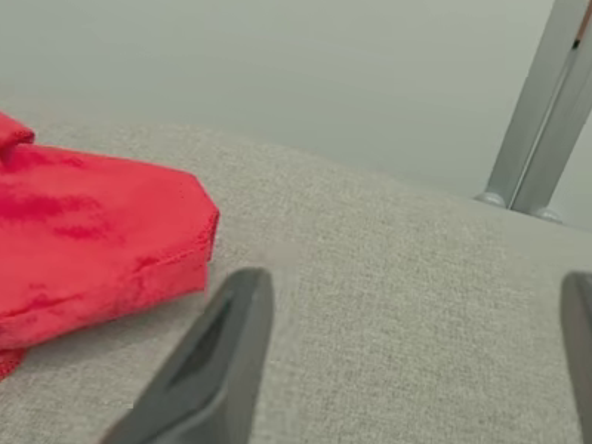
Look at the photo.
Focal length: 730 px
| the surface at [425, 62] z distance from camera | 28.2 in |
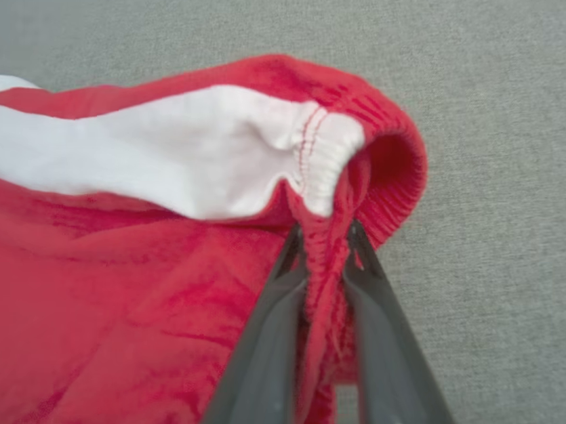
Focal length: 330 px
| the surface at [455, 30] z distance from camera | 7.3 in |
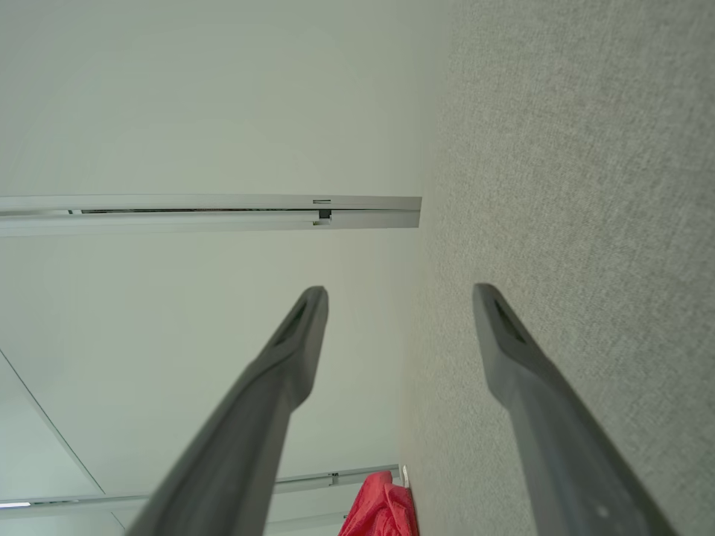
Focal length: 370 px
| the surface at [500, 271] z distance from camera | 8.6 in |
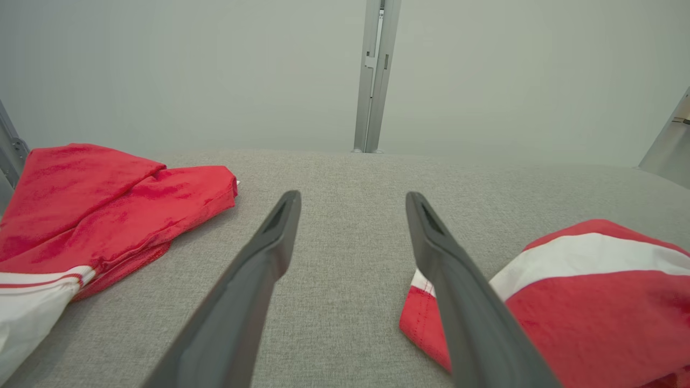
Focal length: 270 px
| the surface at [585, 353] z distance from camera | 5.6 in |
